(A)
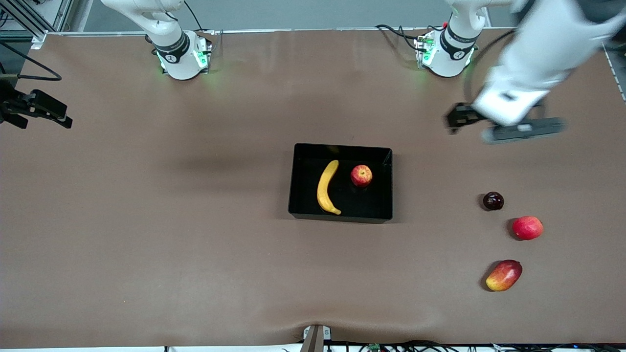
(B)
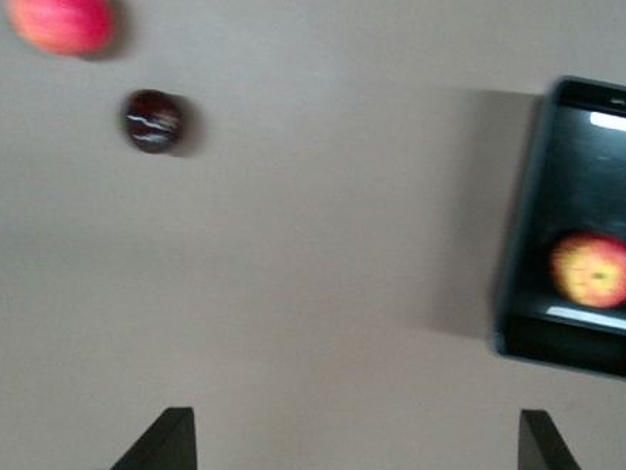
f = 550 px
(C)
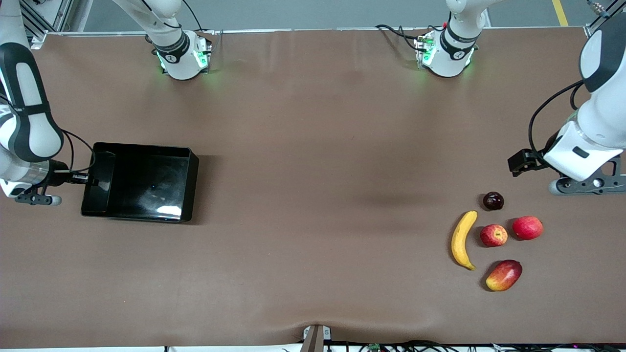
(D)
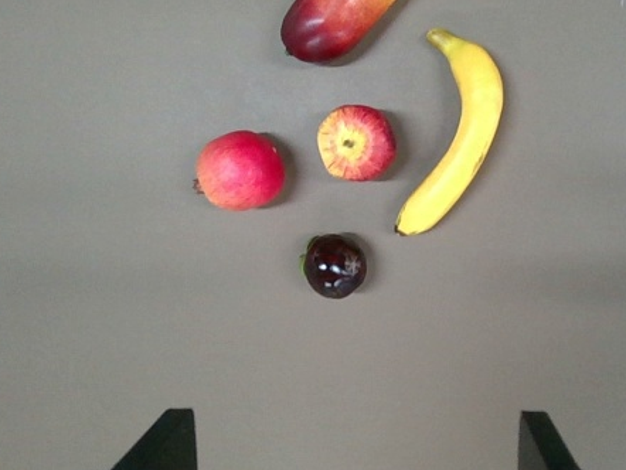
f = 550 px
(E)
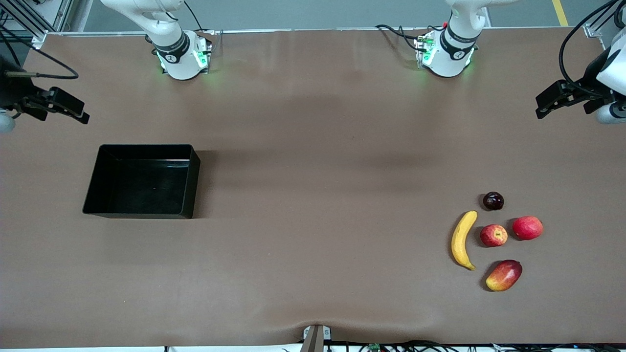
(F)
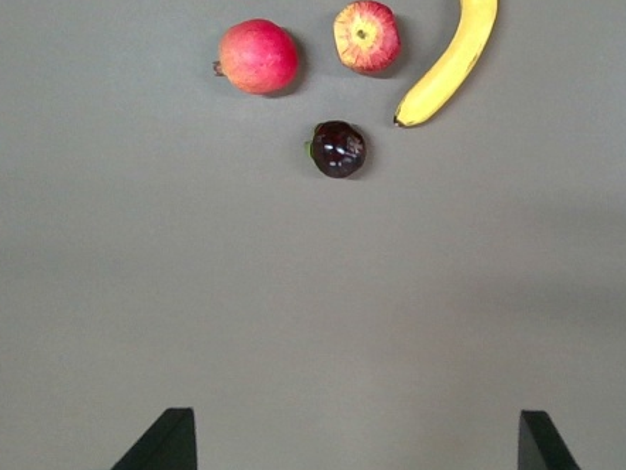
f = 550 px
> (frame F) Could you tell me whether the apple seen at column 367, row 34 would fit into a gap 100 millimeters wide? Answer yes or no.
yes
